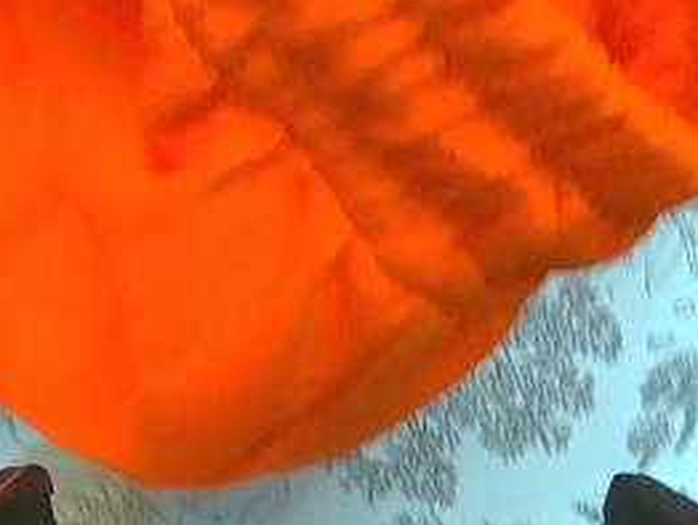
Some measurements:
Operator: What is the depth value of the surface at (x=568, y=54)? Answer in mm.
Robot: Somewhere near 113 mm.
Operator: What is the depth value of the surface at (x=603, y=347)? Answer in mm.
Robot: Somewhere near 267 mm.
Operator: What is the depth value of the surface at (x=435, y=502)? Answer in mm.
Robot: Somewhere near 266 mm.
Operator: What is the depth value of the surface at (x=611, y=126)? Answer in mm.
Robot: Somewhere near 118 mm.
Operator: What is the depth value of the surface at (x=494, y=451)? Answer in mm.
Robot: Somewhere near 267 mm.
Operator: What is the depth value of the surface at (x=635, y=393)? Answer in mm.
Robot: Somewhere near 267 mm.
